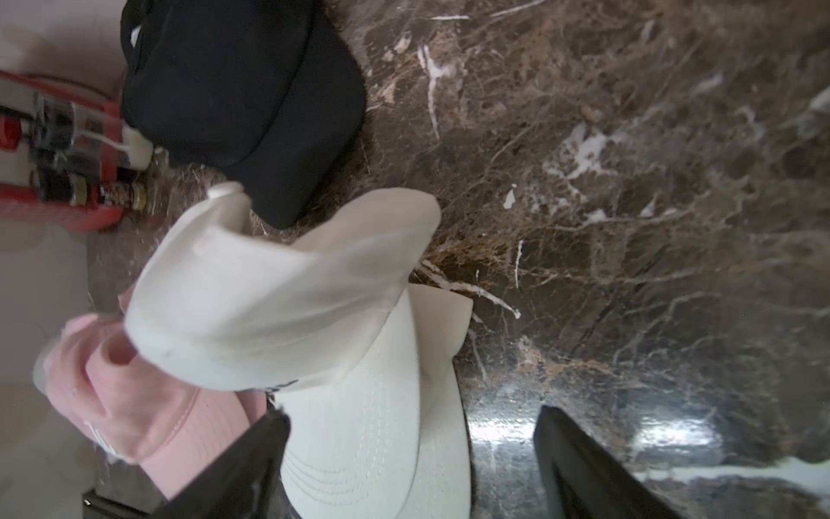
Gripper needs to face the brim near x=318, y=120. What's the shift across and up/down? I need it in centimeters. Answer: left: 8.3 / up: 7.6
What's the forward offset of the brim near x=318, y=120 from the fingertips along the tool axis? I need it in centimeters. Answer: 20.4
